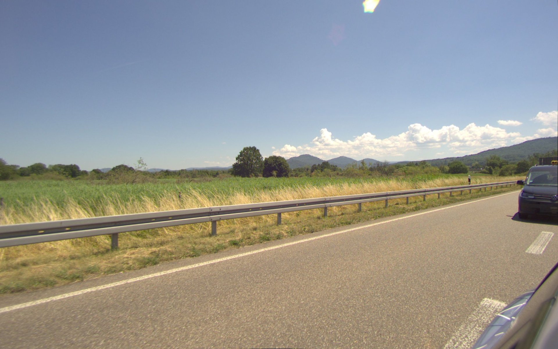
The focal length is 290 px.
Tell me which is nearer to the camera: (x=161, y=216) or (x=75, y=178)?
(x=161, y=216)

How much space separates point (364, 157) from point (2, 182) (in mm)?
65870

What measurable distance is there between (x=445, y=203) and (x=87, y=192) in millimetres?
25281

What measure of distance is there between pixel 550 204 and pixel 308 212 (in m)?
7.44

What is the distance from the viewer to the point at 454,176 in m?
28.0

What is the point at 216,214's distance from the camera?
6.38 metres

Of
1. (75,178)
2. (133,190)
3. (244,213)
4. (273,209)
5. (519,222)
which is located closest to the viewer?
(244,213)

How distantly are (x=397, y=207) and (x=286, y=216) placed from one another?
4.72 metres

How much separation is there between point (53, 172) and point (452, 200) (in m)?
38.5

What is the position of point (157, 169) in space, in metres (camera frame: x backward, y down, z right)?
(-63.12, -0.24, -25.85)

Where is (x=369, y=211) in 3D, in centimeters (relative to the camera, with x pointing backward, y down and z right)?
(-1036, 139, 337)

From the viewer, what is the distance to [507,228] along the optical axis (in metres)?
7.75

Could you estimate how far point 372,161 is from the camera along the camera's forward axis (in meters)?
70.4

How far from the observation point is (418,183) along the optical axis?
2176 centimetres

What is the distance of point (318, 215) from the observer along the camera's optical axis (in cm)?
898

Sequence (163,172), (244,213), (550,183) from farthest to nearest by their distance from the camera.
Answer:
(163,172), (550,183), (244,213)

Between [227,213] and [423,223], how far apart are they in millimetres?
5670

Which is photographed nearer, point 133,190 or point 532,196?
point 532,196

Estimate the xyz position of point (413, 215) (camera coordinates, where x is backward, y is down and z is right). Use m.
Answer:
(-9.80, 1.46, 4.70)

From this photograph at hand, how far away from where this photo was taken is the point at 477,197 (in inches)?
658

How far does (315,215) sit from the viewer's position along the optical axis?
29.5ft

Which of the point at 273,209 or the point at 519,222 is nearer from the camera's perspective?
the point at 273,209

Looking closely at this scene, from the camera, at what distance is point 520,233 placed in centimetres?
701
